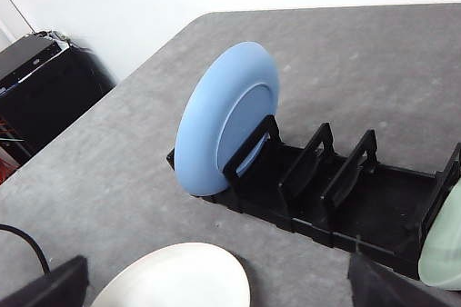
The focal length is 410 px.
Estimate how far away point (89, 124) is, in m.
0.90
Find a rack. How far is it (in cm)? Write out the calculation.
Location: (353, 203)
Endpoints: (247, 139), (438, 211)
Apparent span = sqrt((438 - 247)**2 + (211 - 139)**2) = 204 px
Real span ~ 22.4 cm
Distance from the camera = focal length * real span / apparent span = 410 * 22.4 / 204 = 45.0 cm
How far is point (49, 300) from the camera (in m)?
0.10
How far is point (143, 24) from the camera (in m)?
1.32
